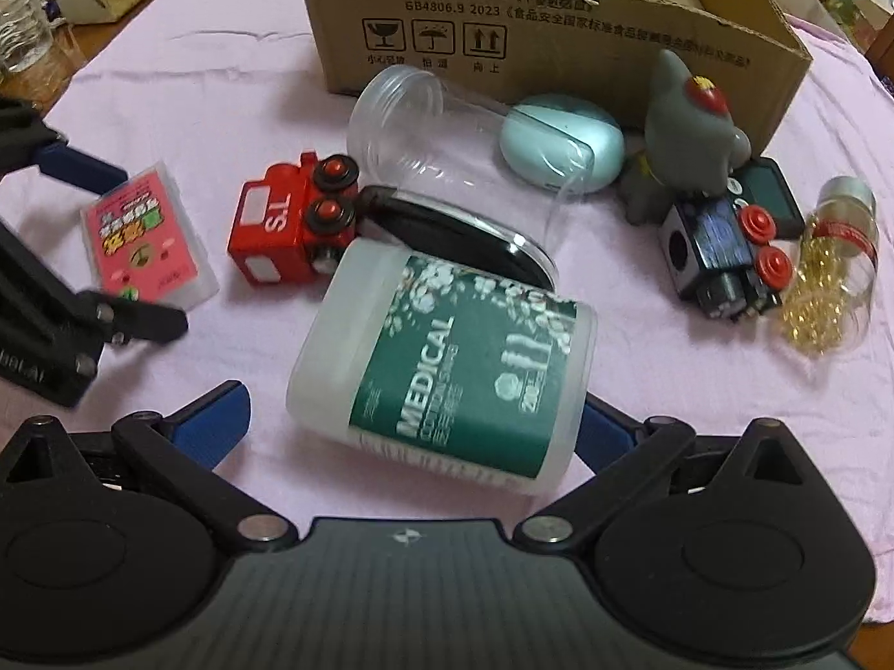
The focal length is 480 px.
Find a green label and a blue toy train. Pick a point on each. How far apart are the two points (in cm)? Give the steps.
Green label: at (449, 358), depth: about 13.3 cm
Blue toy train: at (727, 248), depth: about 16.1 cm
Offset across the image: about 12.2 cm
Depth offset = 16.1 - 13.3 = 2.8 cm
Straight-line distance = sqrt(offset across the image^2 + depth offset^2) = sqrt(12.2^2 + 2.8^2) = 12.5 cm
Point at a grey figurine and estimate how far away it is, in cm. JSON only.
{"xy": [688, 138], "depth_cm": 15.4}
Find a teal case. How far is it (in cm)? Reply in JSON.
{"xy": [559, 148], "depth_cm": 19.6}
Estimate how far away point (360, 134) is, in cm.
18.2
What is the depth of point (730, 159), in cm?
15.1
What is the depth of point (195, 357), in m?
0.179
